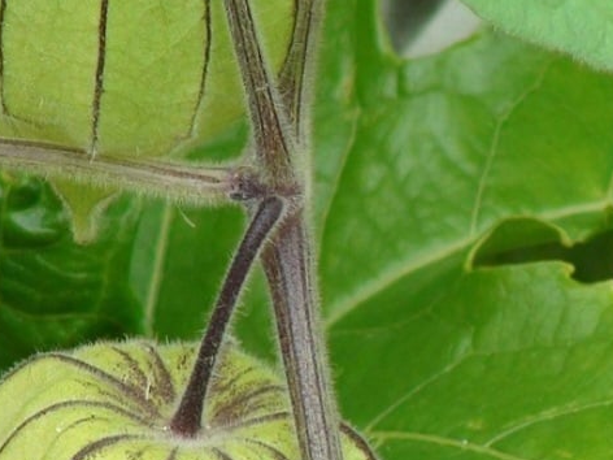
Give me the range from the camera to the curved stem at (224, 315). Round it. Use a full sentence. The distance from the camera to the curved stem at (224, 315) is 0.21 m.
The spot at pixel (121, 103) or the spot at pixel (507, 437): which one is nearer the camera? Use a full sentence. Of the spot at pixel (121, 103) and the spot at pixel (507, 437), the one in front from the camera's view is the spot at pixel (121, 103).
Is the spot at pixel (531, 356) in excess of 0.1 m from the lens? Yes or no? Yes.
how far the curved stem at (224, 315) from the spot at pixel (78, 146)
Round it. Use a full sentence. Taking depth into account, the curved stem at (224, 315) and the spot at pixel (78, 146) are 0.02 m apart.
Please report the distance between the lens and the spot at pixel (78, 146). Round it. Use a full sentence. The distance from the camera to the spot at pixel (78, 146) is 0.21 m.
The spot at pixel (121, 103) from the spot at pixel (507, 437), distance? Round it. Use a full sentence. The Euclidean distance from the spot at pixel (121, 103) to the spot at pixel (507, 437) measures 0.06 m.
